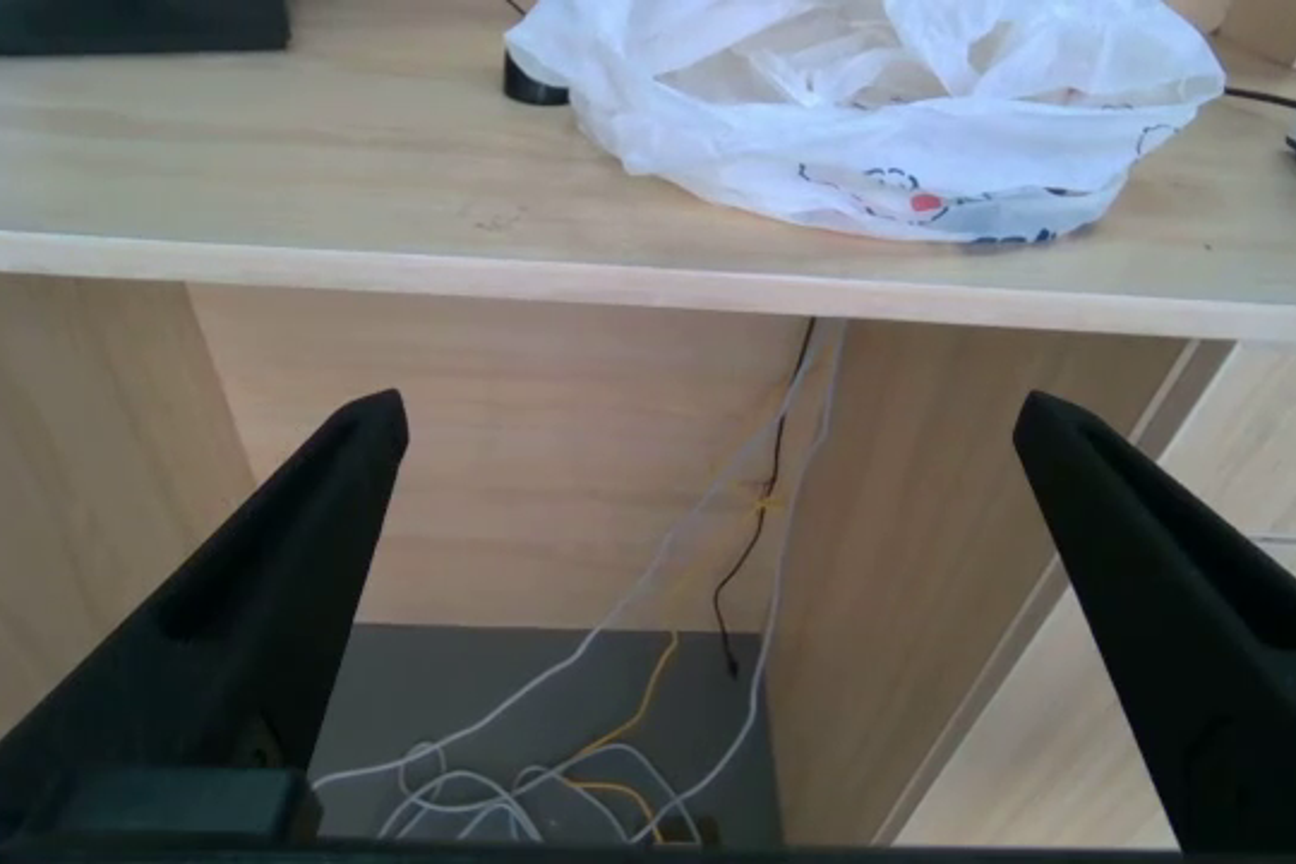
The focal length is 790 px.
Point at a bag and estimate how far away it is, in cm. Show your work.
Location: (886, 118)
Endpoints: (579, 121), (1189, 121)
Apparent span = 1189 - 579 = 610 px
Actual span ≈ 29.0 cm
Distance from the camera = focal length * actual span / apparent span = 790 * 29.0 / 610 = 37.6 cm
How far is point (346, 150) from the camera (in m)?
0.390
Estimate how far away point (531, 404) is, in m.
0.958
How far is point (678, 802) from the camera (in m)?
1.093
